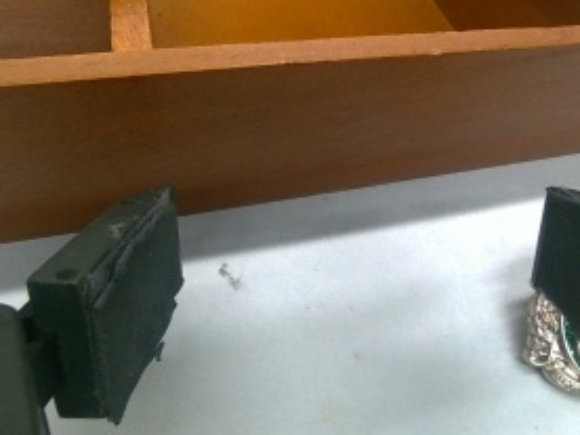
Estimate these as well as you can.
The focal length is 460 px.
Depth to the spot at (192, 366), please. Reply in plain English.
The spot at (192, 366) is at a depth of 0.109 metres.
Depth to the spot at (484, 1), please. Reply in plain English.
The spot at (484, 1) is at a depth of 0.165 metres.
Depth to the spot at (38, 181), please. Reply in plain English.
The spot at (38, 181) is at a depth of 0.102 metres.
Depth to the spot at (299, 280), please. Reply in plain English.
The spot at (299, 280) is at a depth of 0.122 metres.
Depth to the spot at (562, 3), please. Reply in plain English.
The spot at (562, 3) is at a depth of 0.133 metres.
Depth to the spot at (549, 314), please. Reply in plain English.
The spot at (549, 314) is at a depth of 0.118 metres.
